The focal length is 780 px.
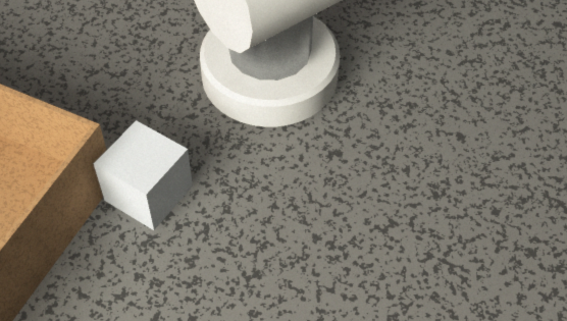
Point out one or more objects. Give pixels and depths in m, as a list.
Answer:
- block (144, 174): 0.587 m

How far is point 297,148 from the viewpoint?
0.668 metres

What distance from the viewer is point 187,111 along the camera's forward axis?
0.691m

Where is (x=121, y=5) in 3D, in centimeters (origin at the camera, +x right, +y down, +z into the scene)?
(-16.0, -15.3, 77.0)

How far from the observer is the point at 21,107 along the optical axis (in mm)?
611

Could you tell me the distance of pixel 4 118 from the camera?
0.640 metres

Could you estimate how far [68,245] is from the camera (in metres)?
0.608

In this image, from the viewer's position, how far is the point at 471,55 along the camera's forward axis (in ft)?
2.418

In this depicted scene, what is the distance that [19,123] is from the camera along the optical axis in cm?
63.4

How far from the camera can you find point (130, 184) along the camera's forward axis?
1.906 feet
